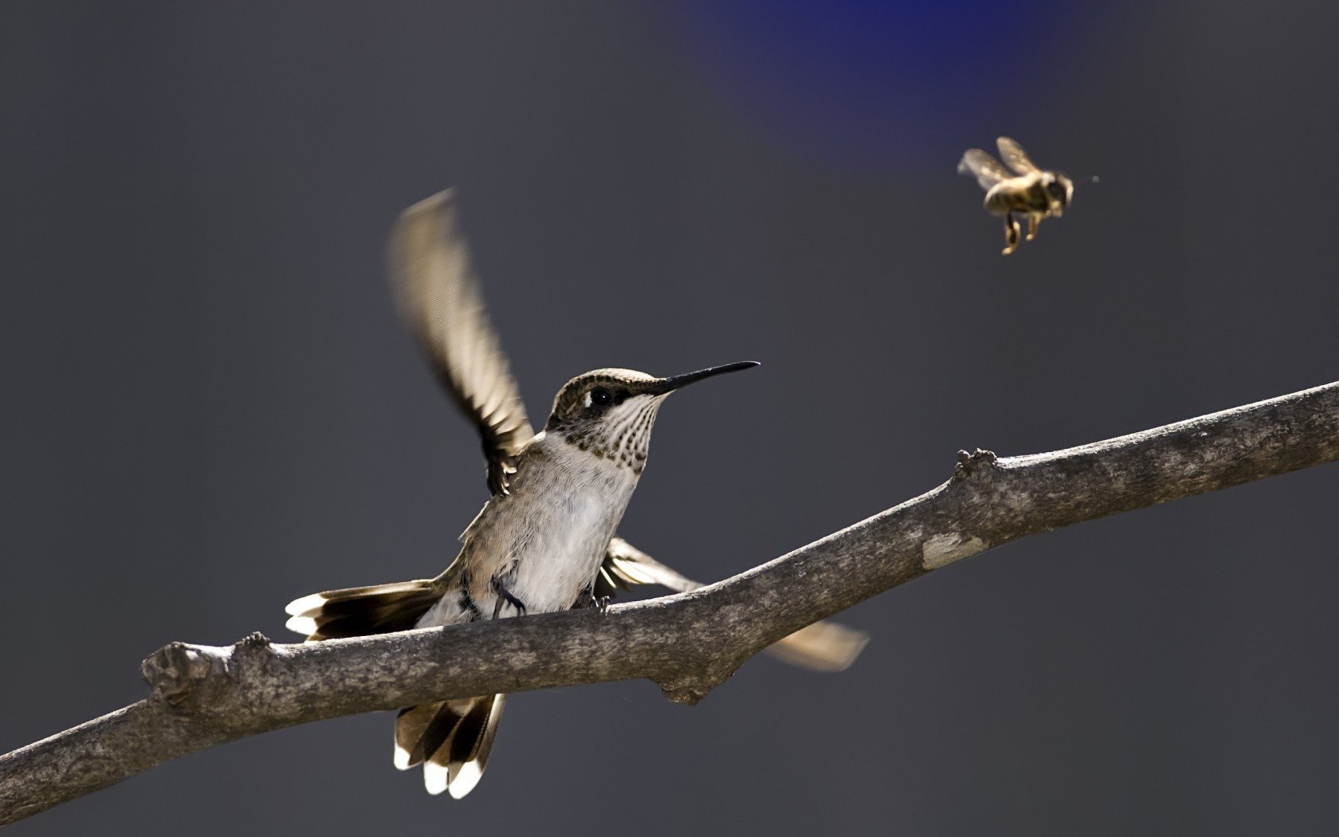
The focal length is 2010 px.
Distance, the bee seen at (1018, 189) to the hummingbird seen at (523, 506)? Tell me briefly.
Just about 8.2 cm.
Longest side of the bee seen at (1018, 189) — how long? Tell me briefly.
Approximately 1.3 cm.
I need to know which of the hummingbird seen at (523, 506) and the bee seen at (1018, 189) is farther from the camera. Tell me briefly.
The hummingbird lies farther out.
